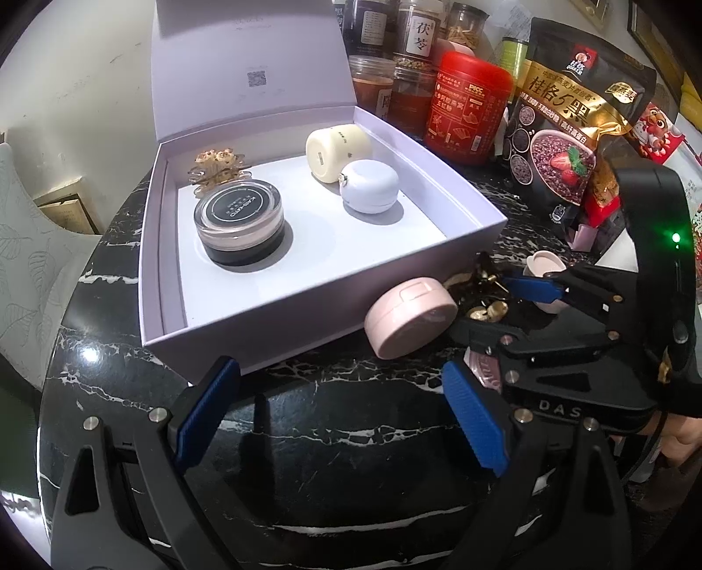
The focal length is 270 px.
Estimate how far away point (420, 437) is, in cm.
12.7
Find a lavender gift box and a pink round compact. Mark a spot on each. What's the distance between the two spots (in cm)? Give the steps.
Lavender gift box: pixel (249, 78), depth ≈ 20.8 cm
Pink round compact: pixel (417, 309), depth ≈ 11.9 cm
Difference in the image plane ≈ 25.8 cm
Depth difference = 20.8 − 11.9 = 8.9 cm
Distance = √(difference in the image plane² + depth difference²) = √(25.8² + 8.9²) = 27.3 cm
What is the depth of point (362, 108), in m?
0.277
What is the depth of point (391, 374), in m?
0.149
